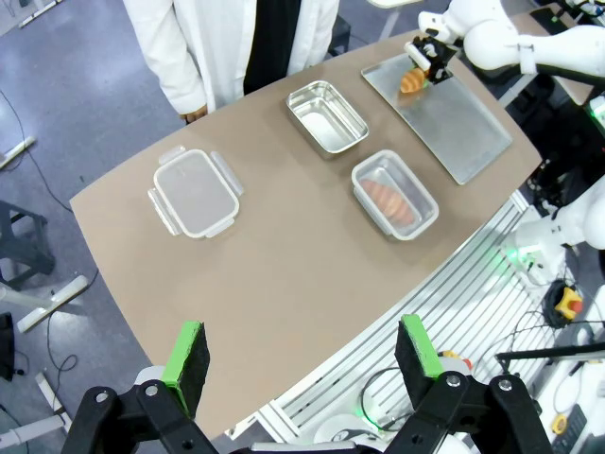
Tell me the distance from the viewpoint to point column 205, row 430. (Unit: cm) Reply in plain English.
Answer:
It's 57 centimetres away.
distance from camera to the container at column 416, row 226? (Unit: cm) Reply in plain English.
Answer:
About 73 centimetres.
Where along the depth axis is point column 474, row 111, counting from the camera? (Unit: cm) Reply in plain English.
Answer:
Around 90 centimetres.
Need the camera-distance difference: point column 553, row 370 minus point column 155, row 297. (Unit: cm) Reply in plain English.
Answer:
It's 20 centimetres deeper.
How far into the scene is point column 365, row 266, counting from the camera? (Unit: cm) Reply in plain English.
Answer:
Around 71 centimetres.
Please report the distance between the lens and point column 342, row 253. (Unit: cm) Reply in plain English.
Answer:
71 centimetres.
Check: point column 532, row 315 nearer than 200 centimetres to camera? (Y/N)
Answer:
Y
